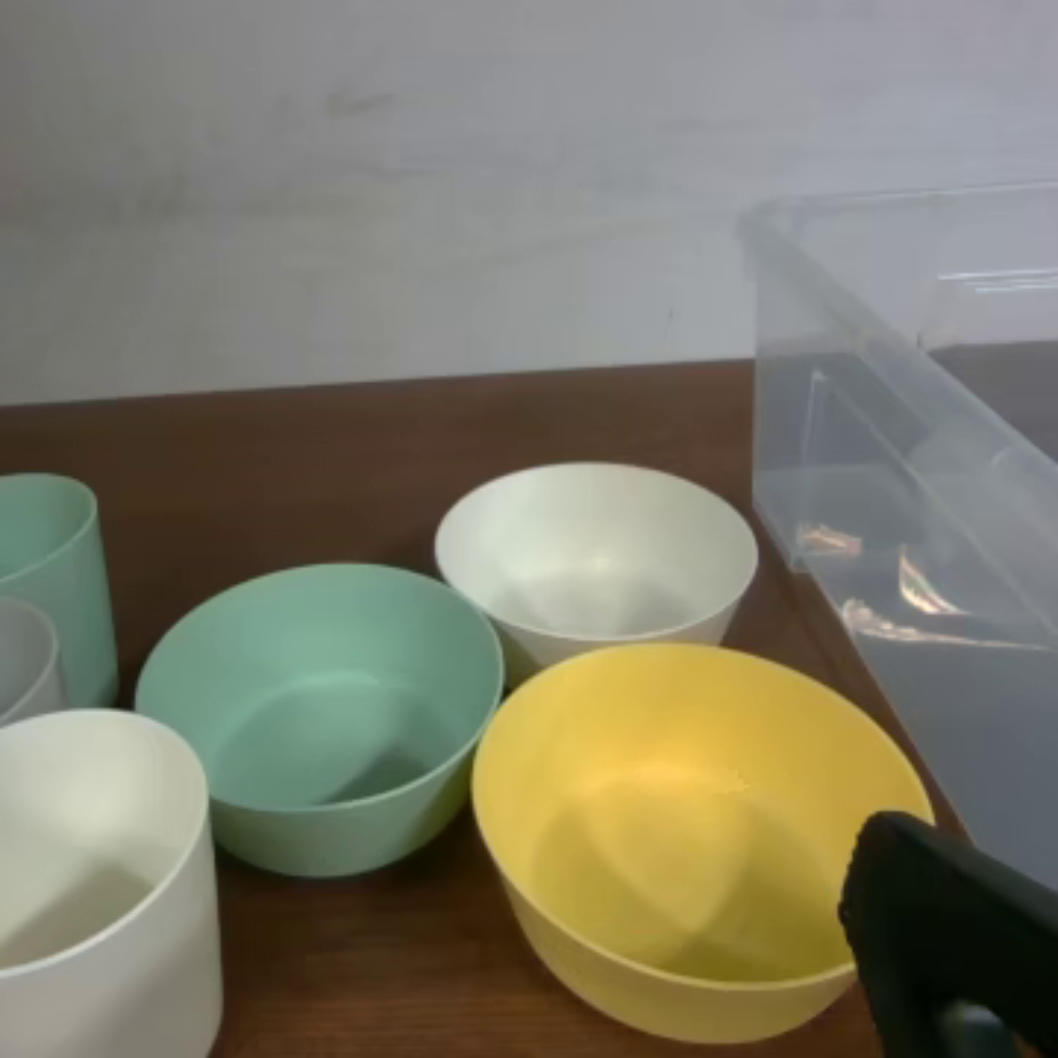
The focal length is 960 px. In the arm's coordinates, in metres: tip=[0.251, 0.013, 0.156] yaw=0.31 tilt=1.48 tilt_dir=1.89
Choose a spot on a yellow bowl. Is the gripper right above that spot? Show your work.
Yellow bowl: at (683, 777)
Spot straight below the gripper: below the picture
Offset right in the picture ≈ 0.082 m
Offset up in the picture ≈ 0.163 m
Picture right, in the arm's axes = (cos(yaw), sin(yaw)) = (cos(0.31), sin(0.31)) = (0.952, 0.305)
Picture up, in the arm's axes = (-sin(yaw), cos(yaw)) = (-0.305, 0.952)
Move = offset right × picture right + offset up × picture up = 0.082 × (0.952, 0.305) + 0.163 × (-0.305, 0.952) = (0.028, 0.180) m
Target = tip + move = (0.251, 0.013) + (0.028, 0.180) = (0.279, 0.193) m
Distance to move = √(0.028² + 0.180²) = 0.182 m
Lined up (within 0.02 m)? 0.182 ≥ 0.02, so no
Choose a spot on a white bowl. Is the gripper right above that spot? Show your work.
White bowl: at (598, 553)
Spot straight below the gripper: below the picture
Offset right in the picture ≈ 0.073 m
Offset up in the picture ≈ 0.287 m
Picture right, in the arm's axes = (cos(yaw), sin(yaw)) = (cos(0.31), sin(0.31)) = (0.952, 0.305)
Picture up, in the arm's axes = (-sin(yaw), cos(yaw)) = (-0.305, 0.952)
Move = offset right × picture right + offset up × picture up = 0.073 × (0.952, 0.305) + 0.287 × (-0.305, 0.952) = (-0.018, 0.295) m
Target = tip + move = (0.251, 0.013) + (-0.018, 0.295) = (0.233, 0.308) m
Distance to move = √((-0.018)² + 0.295²) = 0.296 m
Lined up (within 0.02 m)? 0.296 ≥ 0.02, so no
